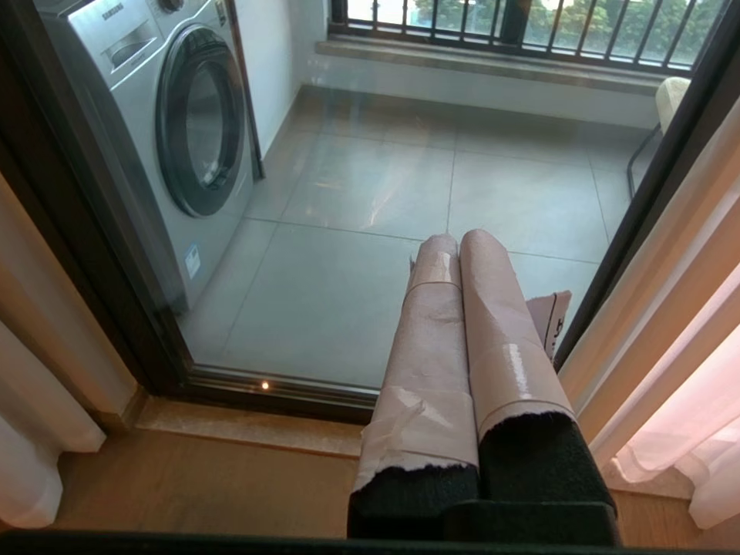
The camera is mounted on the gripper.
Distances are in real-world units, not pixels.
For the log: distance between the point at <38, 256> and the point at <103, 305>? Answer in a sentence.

The real-world distance between the point at <38, 256> and the point at <103, 305> is approximately 149 mm.

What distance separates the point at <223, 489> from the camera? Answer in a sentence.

From where the picture was taken, the point at <223, 489> is about 1012 mm away.

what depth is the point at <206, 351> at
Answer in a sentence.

From the viewpoint of this photo, the point at <206, 351> is 1218 mm away.

